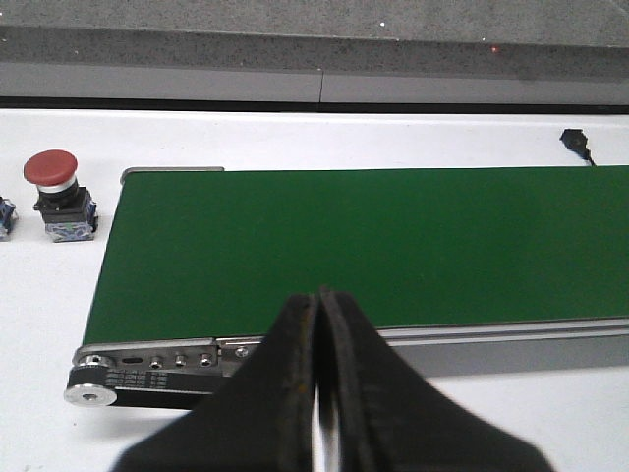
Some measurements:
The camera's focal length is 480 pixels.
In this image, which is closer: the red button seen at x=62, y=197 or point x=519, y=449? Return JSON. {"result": "point x=519, y=449"}
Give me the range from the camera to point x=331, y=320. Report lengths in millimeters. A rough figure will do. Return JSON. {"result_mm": 102}
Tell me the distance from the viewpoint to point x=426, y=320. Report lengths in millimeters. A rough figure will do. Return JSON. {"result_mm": 310}
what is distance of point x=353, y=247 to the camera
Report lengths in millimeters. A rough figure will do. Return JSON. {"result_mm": 348}
